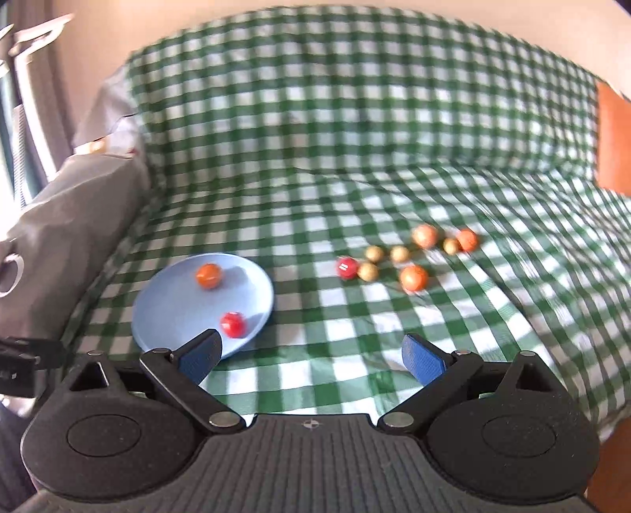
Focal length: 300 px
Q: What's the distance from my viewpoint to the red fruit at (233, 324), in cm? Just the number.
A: 34.2
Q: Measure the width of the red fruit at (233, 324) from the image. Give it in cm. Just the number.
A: 3.2
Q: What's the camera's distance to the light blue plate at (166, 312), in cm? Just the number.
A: 37.6
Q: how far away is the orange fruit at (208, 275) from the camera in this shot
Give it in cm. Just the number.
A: 40.4
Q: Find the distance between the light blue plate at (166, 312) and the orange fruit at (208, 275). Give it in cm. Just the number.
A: 8.2
